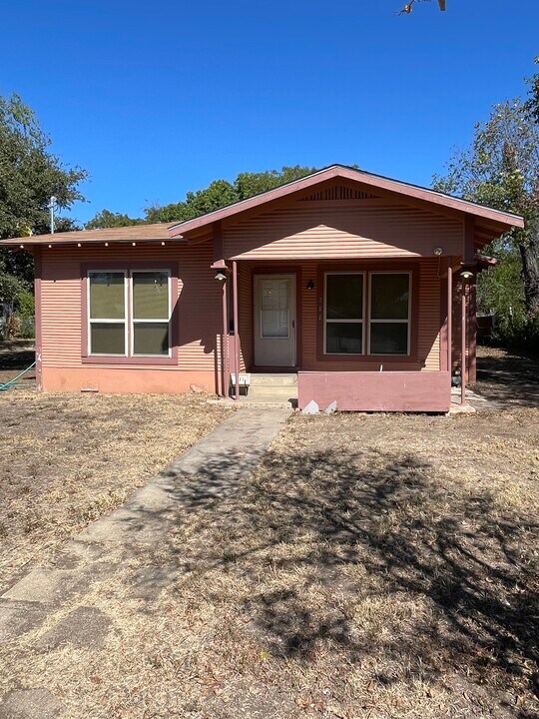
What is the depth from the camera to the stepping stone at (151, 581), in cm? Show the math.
Opposite edges: (131, 597), (175, 566)
Actual size across the line of sight ≈ 32.4 cm
Size in the image = √((175 − 131)² + (597 − 566)²) = 54 px
Focal length ≈ 580 px
Distance from the camera = focal length × actual size / size in the image = 580 × 32.4 / 54 = 348.0 cm
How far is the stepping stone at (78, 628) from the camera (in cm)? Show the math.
Opposite edges: (41, 636), (107, 634)
Actual size across the line of sight ≈ 34.1 cm
Size in the image = √((107 − 41)² + (636 − 634)²) = 66 px
Distance from the camera = focal length × actual size / size in the image = 580 × 34.1 / 66 = 299.7 cm
